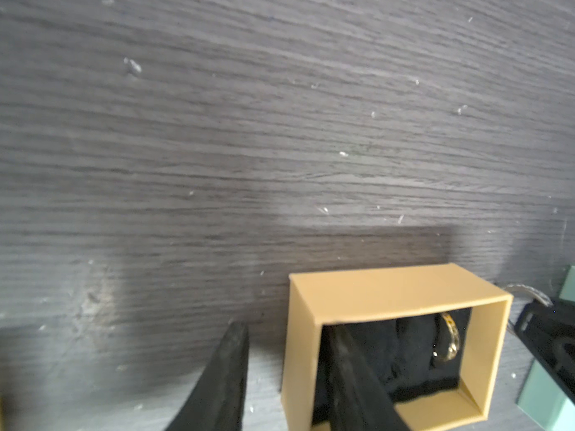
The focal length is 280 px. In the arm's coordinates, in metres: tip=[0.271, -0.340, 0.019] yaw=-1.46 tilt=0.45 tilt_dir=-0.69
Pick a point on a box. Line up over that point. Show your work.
Box: pixel (392, 294)
Spot straight below the gripper: (281, 338)
Error right in the picture ≈ 0.032 m
Error up in the picture ≈ 0.017 m
Picture right, in the arm's axes = (cos(yaw), sin(yaw)) = (cos(-1.46), sin(-1.46)) = (0.111, -0.994)
Picture up, in the arm's axes = (-sin(yaw), cos(yaw)) = (0.994, 0.111)
Move = error right · picture right + error up · picture up = 0.032 · (0.111, -0.994) + 0.017 · (0.994, 0.111) = (0.020, -0.030) m
Goal = tip + move = (0.271, -0.340) + (0.020, -0.030) = (0.291, -0.370) m
Distance to move = √(0.020² + (-0.030)²) = 0.036 m
Already lined up (within 0.02 m)? 0.036 ≥ 0.02, so no
